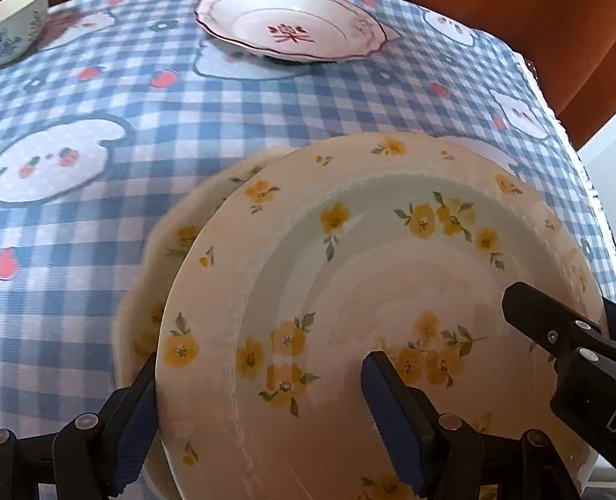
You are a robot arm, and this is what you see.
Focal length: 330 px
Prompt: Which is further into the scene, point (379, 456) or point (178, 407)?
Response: point (379, 456)

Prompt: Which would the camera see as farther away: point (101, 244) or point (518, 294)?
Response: point (101, 244)

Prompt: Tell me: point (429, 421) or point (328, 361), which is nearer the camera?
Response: point (429, 421)

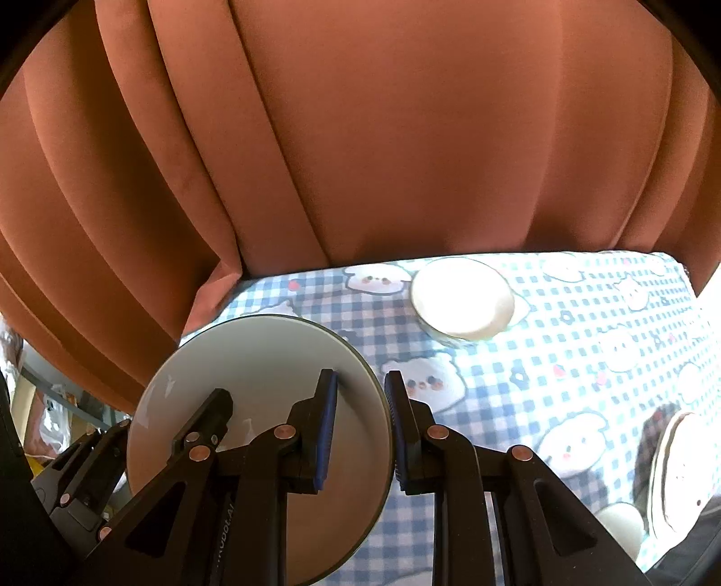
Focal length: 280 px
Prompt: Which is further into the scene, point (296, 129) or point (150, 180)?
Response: point (150, 180)

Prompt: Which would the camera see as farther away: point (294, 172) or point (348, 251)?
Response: point (348, 251)

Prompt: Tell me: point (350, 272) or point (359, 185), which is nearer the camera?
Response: point (359, 185)

